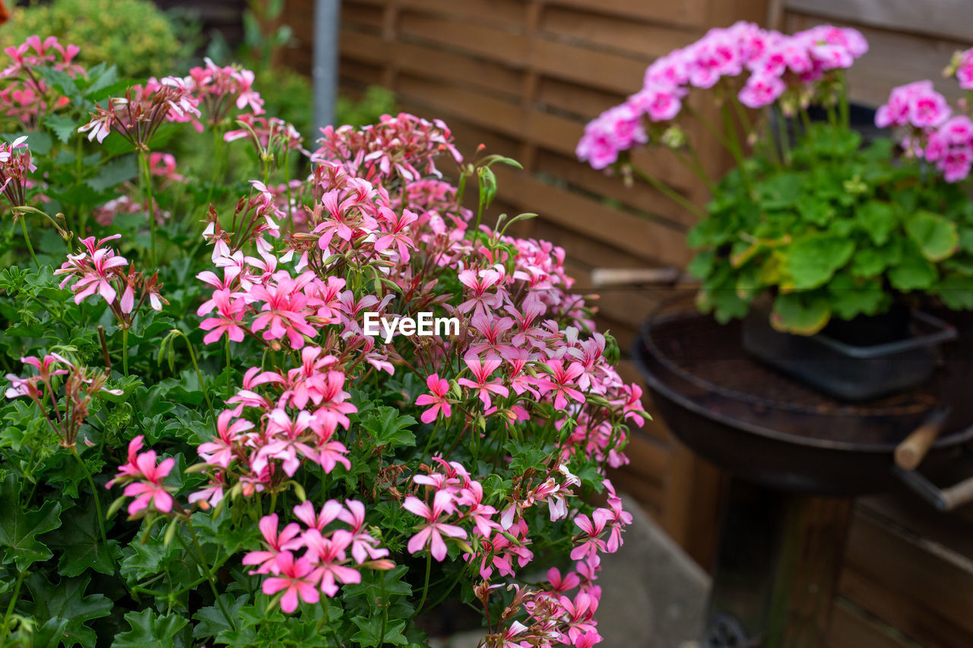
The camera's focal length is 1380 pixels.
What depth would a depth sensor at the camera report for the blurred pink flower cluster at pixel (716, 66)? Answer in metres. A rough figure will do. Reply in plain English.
The camera is separated from the blurred pink flower cluster at pixel (716, 66) by 1.6 meters.
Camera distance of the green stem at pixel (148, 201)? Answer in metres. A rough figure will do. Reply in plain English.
From the viewpoint of this photo, the green stem at pixel (148, 201) is 1.1 meters away.
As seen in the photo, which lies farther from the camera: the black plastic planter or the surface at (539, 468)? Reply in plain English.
Of the black plastic planter and the surface at (539, 468), the one sitting further away is the black plastic planter.
